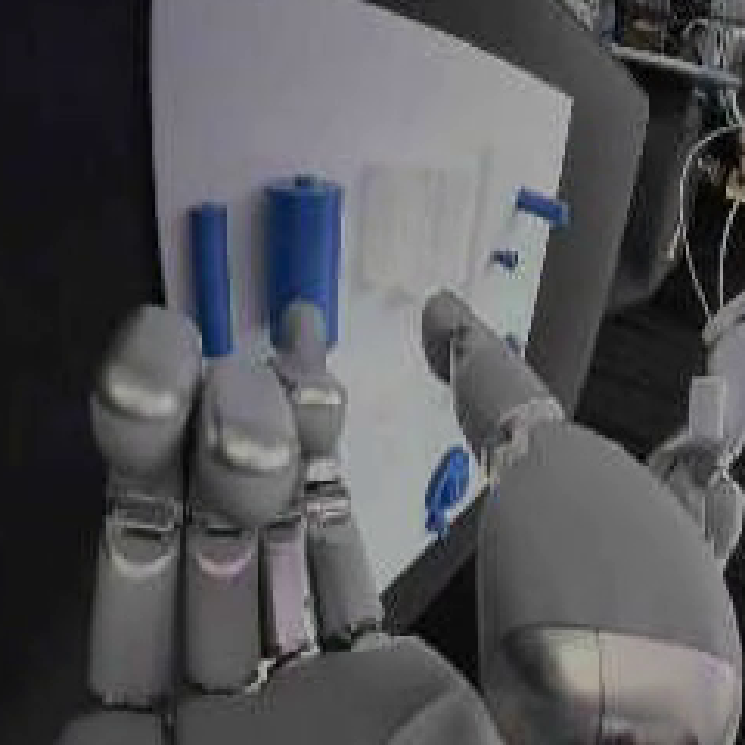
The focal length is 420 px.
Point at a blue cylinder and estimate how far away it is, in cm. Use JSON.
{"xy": [305, 215], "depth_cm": 15.9}
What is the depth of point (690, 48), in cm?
108.6
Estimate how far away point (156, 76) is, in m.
0.116
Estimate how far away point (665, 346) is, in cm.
205.3
